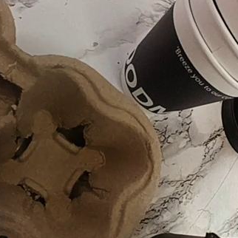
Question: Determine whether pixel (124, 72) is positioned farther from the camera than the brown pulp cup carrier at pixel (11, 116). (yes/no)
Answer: yes

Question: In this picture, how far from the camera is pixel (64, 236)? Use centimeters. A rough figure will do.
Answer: Close to 13 cm.

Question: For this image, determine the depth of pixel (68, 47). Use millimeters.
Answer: About 208 mm from the camera.

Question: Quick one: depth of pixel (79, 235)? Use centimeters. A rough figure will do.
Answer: Roughly 13 cm from the viewpoint.

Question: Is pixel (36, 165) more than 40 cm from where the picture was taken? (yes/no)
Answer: no

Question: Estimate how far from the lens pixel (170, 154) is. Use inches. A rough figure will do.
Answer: 9 in, roughly.

